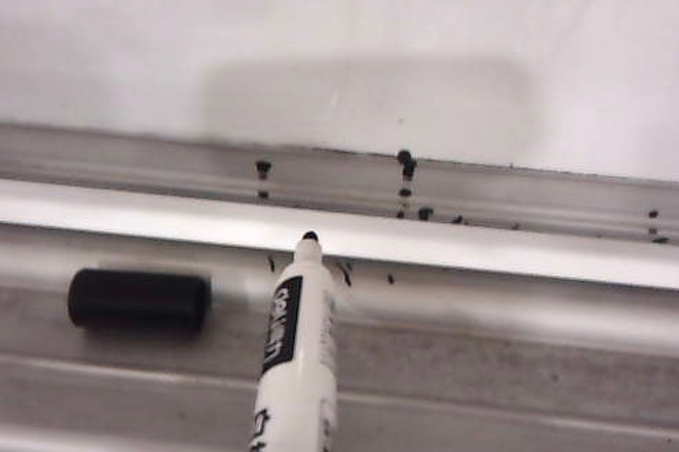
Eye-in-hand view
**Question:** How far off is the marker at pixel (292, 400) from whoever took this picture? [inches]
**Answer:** 4.3 in.

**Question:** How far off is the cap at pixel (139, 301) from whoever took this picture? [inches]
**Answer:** 6.2 in.

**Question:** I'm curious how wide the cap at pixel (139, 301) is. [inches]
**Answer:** 0.6 in.

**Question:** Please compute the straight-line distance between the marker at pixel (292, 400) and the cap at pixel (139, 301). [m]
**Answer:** 0.066 m.

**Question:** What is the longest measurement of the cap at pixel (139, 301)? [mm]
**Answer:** 35 mm.

